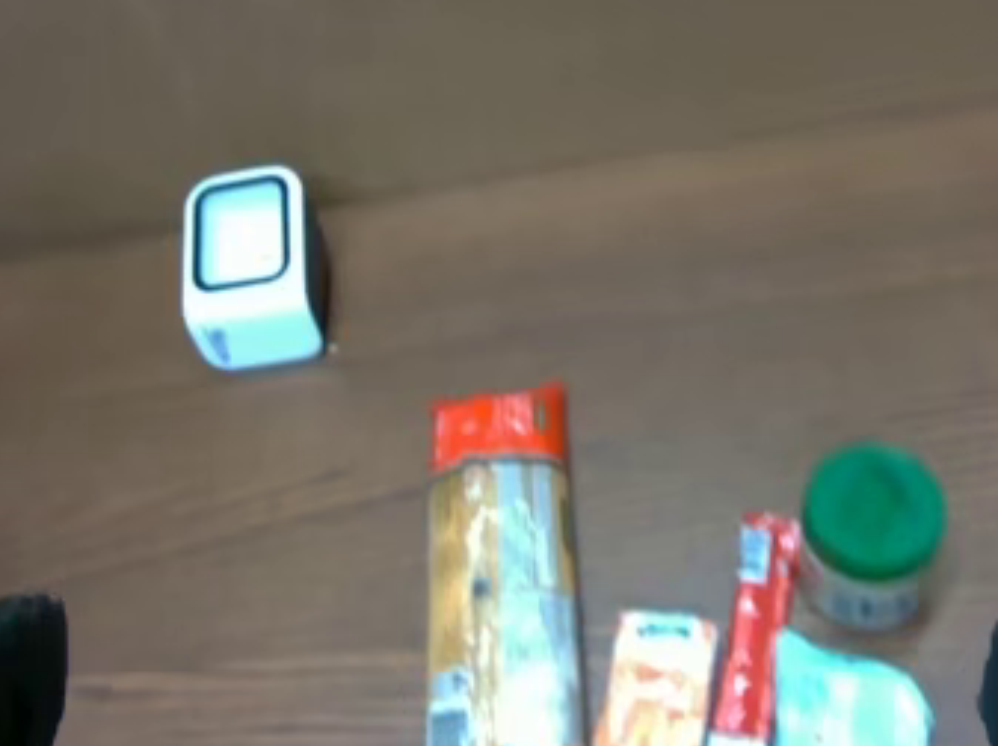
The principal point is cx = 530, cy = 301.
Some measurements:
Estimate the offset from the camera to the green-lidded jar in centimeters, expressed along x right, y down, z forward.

(16.5, 9.7, 46.2)

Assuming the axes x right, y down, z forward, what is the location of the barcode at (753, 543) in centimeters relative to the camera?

(12.5, 13.6, 53.8)

